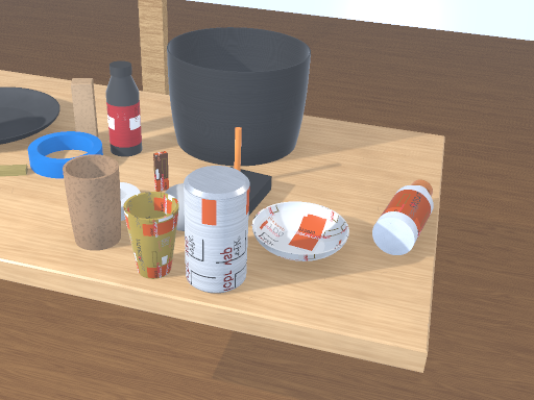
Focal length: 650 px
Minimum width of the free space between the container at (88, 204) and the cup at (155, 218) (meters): 0.035
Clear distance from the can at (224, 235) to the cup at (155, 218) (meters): 0.008
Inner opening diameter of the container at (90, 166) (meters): 0.054
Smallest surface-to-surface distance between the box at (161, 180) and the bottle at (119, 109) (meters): 0.107
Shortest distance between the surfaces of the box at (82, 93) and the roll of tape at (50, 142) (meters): 0.007
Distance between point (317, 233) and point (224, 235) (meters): 0.171
